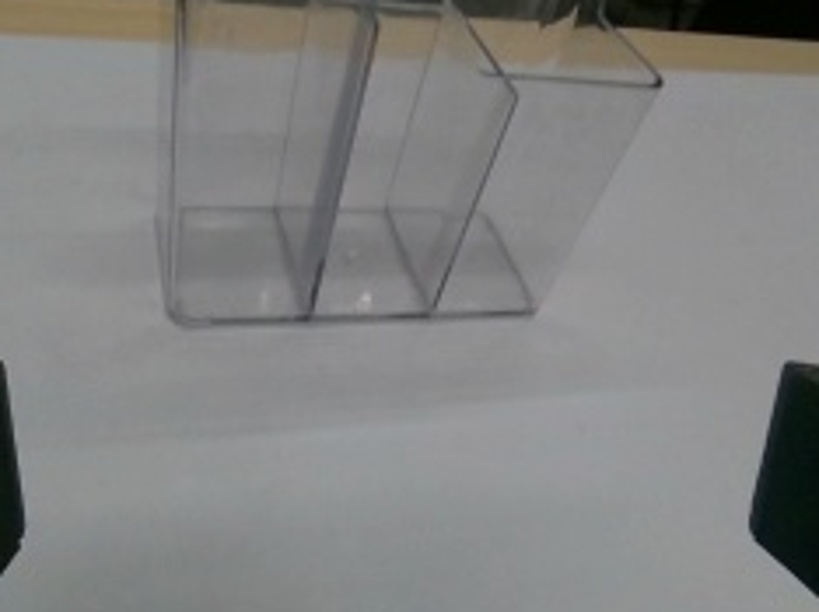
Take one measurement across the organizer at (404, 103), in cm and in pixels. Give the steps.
Actual size ≈ 12.8 cm
Edge pixels: (162, 143), (624, 143)
Size in the image = 624 − 162 = 462 px
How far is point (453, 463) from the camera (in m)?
0.213
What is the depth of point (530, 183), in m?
0.218
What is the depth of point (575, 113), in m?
0.202
